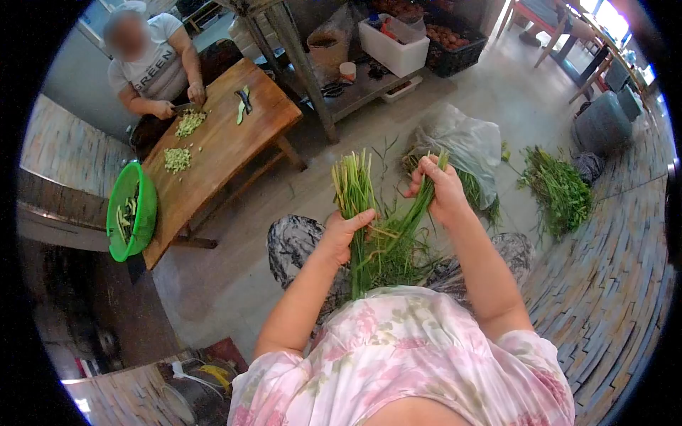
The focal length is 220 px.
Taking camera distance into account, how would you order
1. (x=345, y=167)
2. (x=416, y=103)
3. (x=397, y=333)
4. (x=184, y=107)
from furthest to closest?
(x=416, y=103) → (x=184, y=107) → (x=345, y=167) → (x=397, y=333)

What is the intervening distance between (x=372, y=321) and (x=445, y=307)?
0.12 metres

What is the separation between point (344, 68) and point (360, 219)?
760 millimetres

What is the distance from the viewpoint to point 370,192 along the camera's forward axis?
14.67 inches

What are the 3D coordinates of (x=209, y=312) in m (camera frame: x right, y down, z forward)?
(-0.753, 0.526, 0.909)

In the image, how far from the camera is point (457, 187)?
30.8 cm

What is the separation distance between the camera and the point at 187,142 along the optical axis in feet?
2.15

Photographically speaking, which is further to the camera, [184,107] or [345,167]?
[184,107]

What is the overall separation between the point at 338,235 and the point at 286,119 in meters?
0.43

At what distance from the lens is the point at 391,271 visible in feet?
2.68

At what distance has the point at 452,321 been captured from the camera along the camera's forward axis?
259 mm

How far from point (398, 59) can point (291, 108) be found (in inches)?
21.83

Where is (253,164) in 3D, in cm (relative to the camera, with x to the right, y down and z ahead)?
(-32.8, -17.1, 68.8)

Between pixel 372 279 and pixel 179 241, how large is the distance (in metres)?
0.89

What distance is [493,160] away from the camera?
764 mm

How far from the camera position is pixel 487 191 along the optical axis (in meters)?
0.76

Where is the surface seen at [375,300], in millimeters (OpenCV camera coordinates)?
(45, 147, 351)

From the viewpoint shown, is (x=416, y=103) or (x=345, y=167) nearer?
(x=345, y=167)

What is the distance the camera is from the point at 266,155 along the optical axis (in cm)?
68.0

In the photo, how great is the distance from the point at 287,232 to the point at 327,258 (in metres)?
0.15

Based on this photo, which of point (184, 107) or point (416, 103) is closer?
point (184, 107)

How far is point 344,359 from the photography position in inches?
8.55

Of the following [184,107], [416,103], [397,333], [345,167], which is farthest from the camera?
[416,103]
